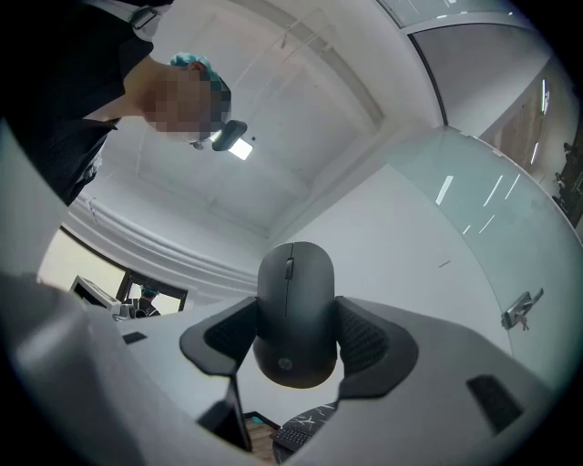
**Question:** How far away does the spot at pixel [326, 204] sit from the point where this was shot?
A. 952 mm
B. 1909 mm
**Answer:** B. 1909 mm

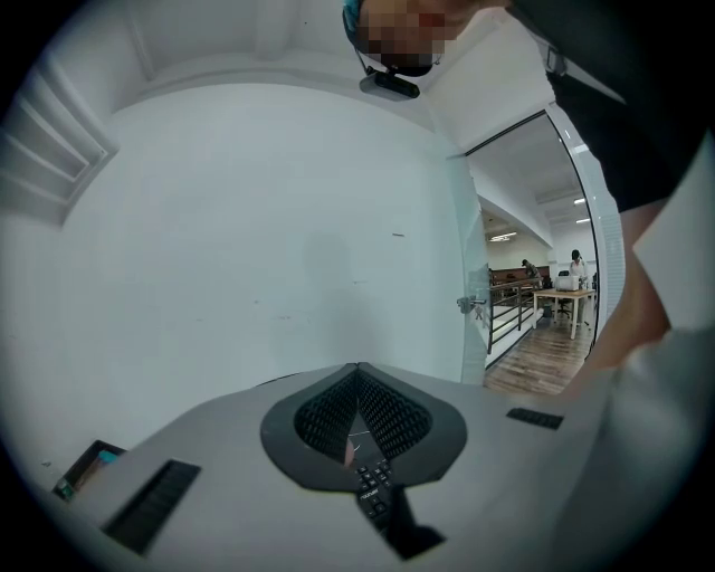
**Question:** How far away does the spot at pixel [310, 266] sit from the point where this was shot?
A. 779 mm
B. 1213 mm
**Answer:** A. 779 mm

